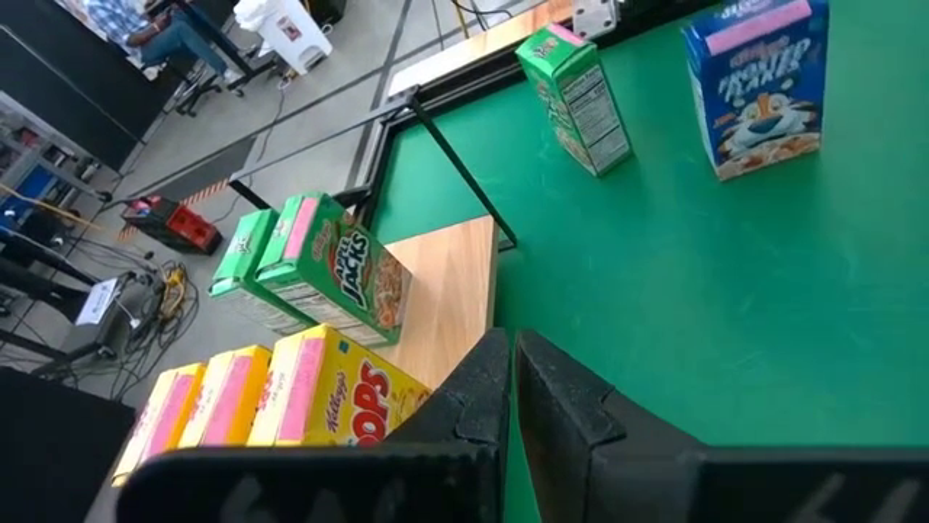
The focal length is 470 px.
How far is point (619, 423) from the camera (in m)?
0.06
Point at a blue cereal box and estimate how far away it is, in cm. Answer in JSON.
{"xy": [756, 42], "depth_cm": 28.5}
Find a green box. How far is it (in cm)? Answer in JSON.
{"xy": [237, 291], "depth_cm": 33.8}
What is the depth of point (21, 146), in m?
3.87
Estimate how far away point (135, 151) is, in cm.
487.8
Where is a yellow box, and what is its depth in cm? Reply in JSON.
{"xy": [237, 368], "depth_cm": 27.4}
